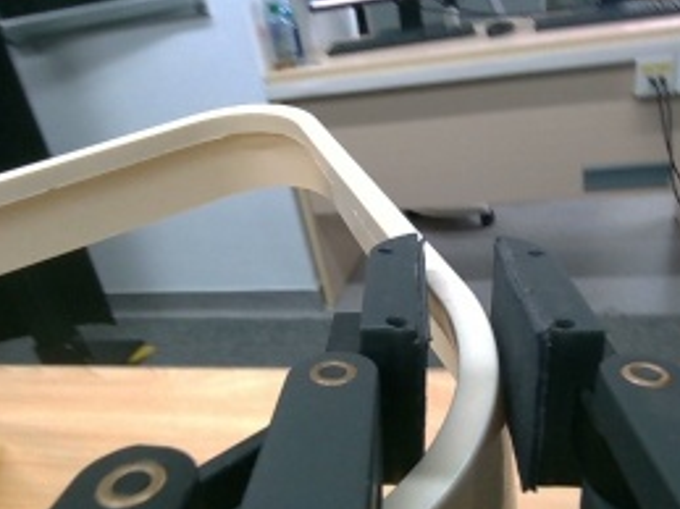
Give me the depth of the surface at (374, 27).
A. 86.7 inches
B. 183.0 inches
A. 86.7 inches
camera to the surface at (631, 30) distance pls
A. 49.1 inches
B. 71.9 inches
A. 49.1 inches
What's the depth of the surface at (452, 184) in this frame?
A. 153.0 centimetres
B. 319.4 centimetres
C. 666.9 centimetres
A. 153.0 centimetres
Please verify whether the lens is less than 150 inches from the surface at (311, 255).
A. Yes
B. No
A. Yes
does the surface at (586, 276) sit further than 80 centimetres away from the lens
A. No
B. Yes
B. Yes
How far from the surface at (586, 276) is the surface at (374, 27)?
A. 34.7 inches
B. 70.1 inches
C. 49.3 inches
C. 49.3 inches
